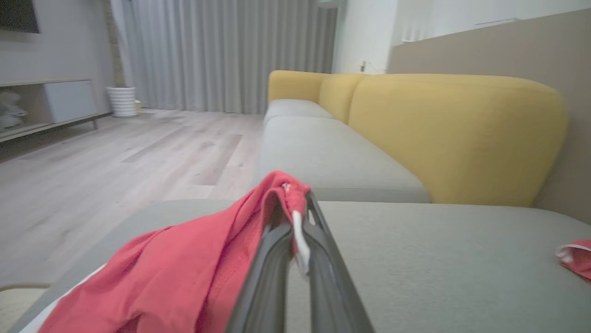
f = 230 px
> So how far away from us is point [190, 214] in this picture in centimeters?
43.1 centimeters.
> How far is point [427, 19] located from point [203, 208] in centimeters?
206.7 centimeters.
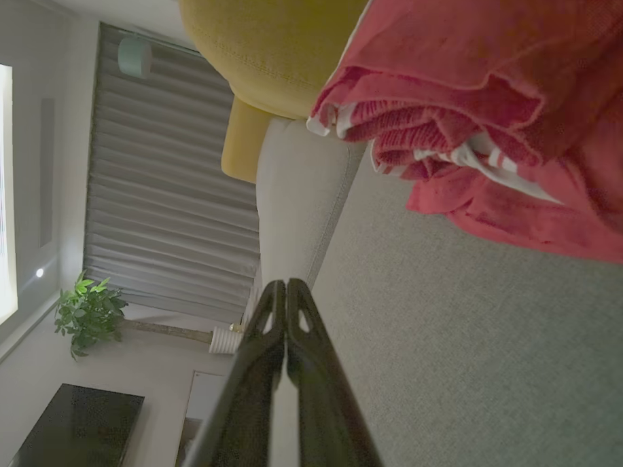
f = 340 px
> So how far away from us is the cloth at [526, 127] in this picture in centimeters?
11.6 centimeters.
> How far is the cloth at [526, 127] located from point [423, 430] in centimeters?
16.9 centimeters.
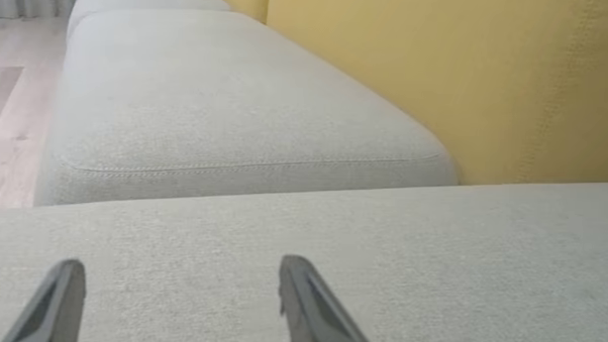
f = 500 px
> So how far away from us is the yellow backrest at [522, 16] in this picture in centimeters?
70.3 centimeters.
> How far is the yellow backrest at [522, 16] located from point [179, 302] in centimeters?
59.4 centimeters.
